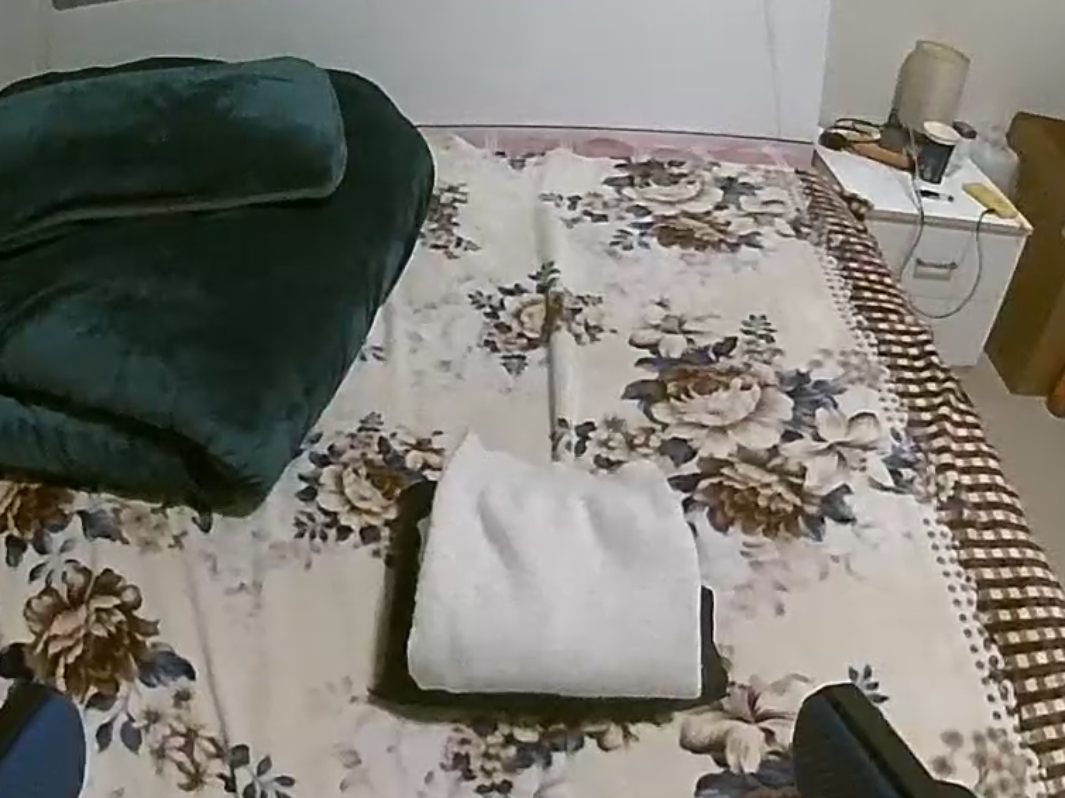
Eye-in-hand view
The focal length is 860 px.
The true width of the folded white fluffy cloth is 24.1 centimetres.
The distance from the camera to the folded white fluffy cloth is 70.3 centimetres.
